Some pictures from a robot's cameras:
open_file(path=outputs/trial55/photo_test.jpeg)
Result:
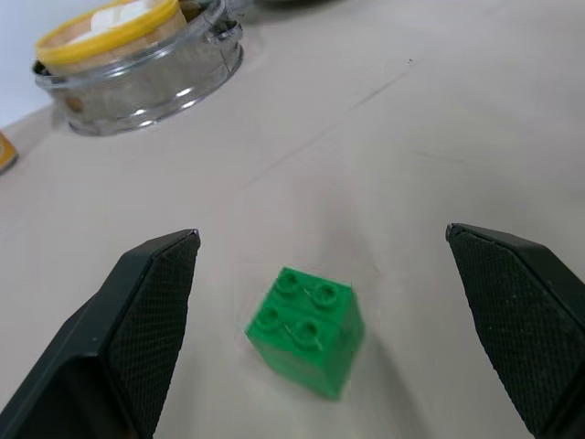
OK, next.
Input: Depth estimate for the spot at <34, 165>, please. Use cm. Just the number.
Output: 35.9
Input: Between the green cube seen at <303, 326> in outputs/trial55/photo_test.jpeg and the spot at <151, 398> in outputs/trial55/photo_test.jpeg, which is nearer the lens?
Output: spot at <151, 398> in outputs/trial55/photo_test.jpeg
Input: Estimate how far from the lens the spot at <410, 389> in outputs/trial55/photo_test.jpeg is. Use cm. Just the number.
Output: 13.1
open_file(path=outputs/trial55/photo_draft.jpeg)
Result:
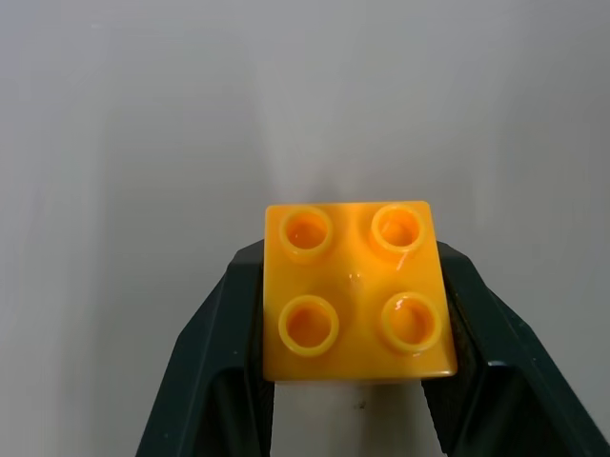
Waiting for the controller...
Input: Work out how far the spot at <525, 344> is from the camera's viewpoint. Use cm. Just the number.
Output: 6.1
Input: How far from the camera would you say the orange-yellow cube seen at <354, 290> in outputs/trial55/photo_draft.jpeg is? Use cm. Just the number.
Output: 7.0
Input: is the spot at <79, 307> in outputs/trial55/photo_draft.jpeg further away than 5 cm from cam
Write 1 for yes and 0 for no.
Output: 1
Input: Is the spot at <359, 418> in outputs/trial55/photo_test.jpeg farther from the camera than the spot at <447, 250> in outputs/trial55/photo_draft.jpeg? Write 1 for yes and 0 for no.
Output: 1
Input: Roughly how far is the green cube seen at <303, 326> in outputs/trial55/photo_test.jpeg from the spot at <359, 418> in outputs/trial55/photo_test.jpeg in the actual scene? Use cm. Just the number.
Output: 4.2
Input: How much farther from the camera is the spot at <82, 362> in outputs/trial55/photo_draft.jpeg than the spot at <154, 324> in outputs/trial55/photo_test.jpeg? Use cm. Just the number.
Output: 2.5
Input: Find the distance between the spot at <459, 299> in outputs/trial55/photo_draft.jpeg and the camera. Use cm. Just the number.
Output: 6.9
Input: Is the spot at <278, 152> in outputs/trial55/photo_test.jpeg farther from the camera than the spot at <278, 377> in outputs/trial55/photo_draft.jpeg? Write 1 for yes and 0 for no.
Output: 1
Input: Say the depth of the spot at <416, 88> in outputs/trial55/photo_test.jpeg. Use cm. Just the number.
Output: 28.1
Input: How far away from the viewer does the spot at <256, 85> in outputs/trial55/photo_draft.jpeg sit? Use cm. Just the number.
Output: 12.8
